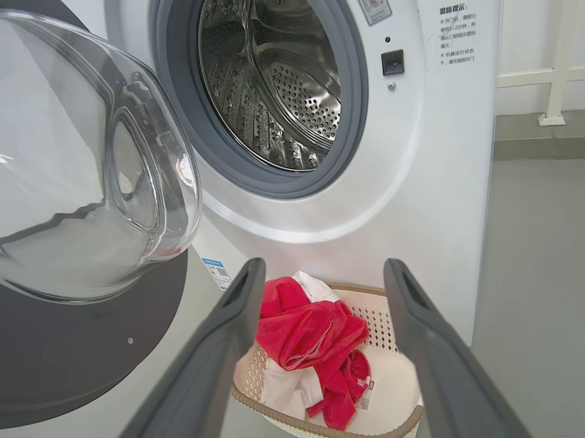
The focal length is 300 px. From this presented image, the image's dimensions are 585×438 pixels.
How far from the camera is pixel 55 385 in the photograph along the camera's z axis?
24.5cm

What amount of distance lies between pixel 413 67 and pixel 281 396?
459mm

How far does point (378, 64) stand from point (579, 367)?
522mm

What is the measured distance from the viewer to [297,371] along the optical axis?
450 mm

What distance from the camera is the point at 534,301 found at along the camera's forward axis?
20.16 inches

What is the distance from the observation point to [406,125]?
12.68 inches

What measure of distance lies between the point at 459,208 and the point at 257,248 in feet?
1.196

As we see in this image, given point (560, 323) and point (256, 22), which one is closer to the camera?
point (560, 323)

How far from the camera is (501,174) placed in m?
0.858

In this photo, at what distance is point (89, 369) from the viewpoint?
27.7 centimetres

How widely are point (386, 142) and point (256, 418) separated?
1.565ft

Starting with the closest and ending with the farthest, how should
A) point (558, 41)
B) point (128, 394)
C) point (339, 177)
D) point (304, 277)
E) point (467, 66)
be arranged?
point (467, 66), point (339, 177), point (304, 277), point (128, 394), point (558, 41)

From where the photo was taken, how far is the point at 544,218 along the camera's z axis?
0.668m

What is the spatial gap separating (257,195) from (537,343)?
1.720 ft

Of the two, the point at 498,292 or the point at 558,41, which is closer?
the point at 498,292

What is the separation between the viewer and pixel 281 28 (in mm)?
642

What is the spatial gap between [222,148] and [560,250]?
711 mm

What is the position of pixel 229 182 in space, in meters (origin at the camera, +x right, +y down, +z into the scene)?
(-0.111, -0.065, 0.537)

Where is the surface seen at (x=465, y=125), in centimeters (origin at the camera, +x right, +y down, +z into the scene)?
(16.8, -9.2, 27.9)

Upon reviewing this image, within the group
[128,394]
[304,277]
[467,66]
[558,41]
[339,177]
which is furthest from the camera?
[558,41]

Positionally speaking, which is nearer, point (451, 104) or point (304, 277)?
point (451, 104)

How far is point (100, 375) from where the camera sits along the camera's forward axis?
0.932 ft

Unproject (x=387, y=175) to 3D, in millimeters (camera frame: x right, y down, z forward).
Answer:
(120, -54, 369)
